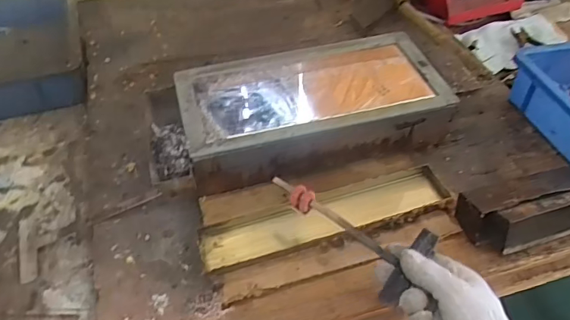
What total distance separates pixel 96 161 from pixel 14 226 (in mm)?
126

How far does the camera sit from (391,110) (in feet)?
1.884

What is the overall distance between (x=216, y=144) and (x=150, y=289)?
0.573ft

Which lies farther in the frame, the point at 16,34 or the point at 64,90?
the point at 16,34

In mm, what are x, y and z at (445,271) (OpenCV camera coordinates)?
(145, 101, 428)

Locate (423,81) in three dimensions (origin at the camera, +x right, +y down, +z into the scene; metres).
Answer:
(0.179, -0.101, 0.607)

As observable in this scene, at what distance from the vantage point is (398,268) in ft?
1.490

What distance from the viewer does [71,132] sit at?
2.339 ft

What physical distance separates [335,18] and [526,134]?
401mm

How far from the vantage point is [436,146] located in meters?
0.643

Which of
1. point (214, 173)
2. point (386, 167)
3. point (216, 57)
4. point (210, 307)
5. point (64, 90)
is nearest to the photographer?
point (210, 307)

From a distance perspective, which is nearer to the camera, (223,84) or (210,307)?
(210,307)

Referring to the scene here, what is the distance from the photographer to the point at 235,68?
645mm

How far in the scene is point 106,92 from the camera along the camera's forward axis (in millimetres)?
738

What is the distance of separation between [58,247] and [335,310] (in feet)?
1.115

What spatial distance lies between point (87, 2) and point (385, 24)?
60.2cm

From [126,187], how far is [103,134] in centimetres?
11.2

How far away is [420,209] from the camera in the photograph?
55.4 cm

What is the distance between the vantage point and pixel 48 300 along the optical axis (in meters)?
0.524

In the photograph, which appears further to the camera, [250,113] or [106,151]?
[106,151]

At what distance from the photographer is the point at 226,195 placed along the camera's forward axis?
0.589m

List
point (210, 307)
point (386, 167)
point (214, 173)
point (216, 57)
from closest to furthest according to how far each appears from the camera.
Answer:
1. point (210, 307)
2. point (214, 173)
3. point (386, 167)
4. point (216, 57)

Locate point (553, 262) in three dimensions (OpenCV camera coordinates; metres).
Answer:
(0.310, 0.118, 0.546)
